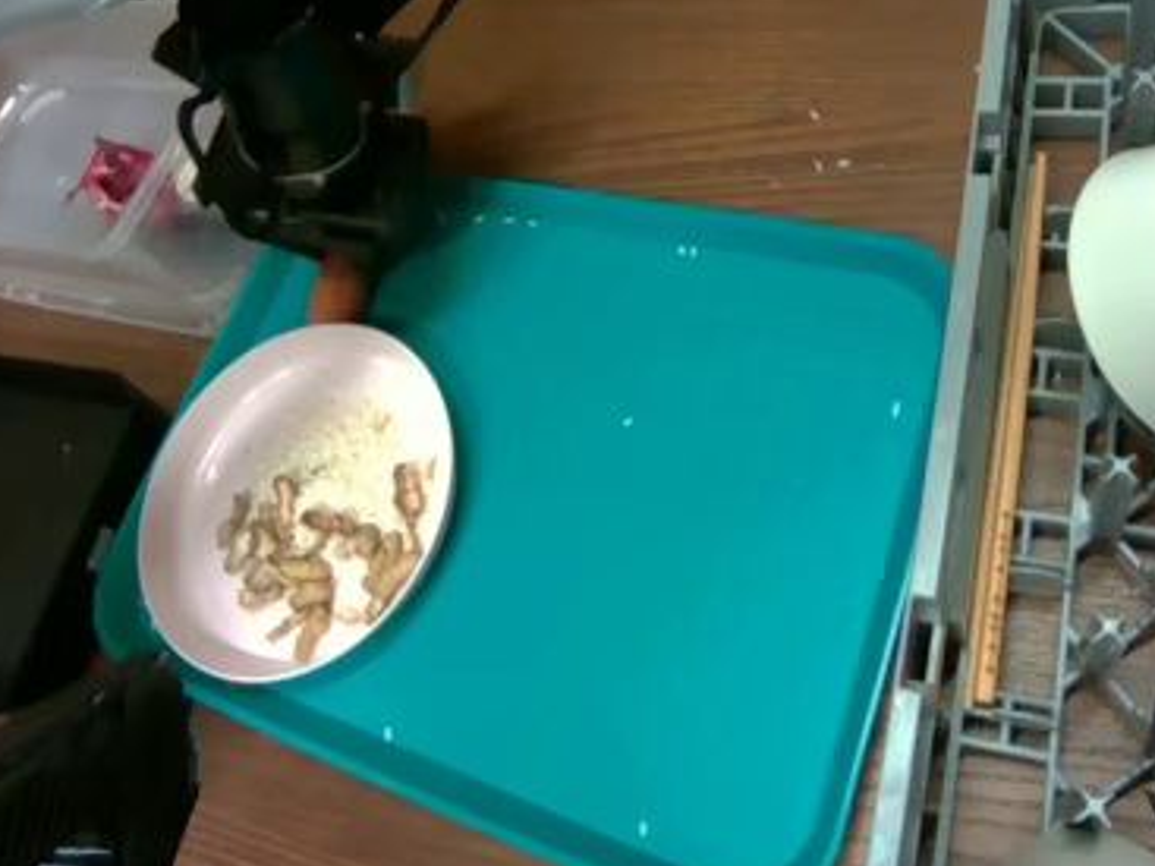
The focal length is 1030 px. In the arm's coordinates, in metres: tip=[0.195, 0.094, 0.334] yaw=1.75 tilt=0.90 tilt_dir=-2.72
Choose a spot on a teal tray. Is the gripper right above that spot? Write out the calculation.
Teal tray: at (608, 697)
Going straight down, the gripper lands at: (909, 780)
Offset right in the picture ~ -0.133 m
Offset up in the picture ~ 0.036 m
Picture right, in the arm's axes = (cos(yaw), sin(yaw)) = (cos(1.75), sin(1.75)) = (-0.178, 0.984)
Picture up, in the arm's axes = (-sin(yaw), cos(yaw)) = (-0.984, -0.178)
Move = offset right * picture right + offset up * picture up = -0.133 * (-0.178, 0.984) + 0.036 * (-0.984, -0.178) = (-0.012, -0.137) m
Target = tip + move = (0.195, 0.094) + (-0.012, -0.137) = (0.183, -0.043) m
Distance to move = sqrt((-0.012)**2 + (-0.137)**2) = 0.138 m
Lined up (within 0.02 m)? 0.138 >= 0.02, so no
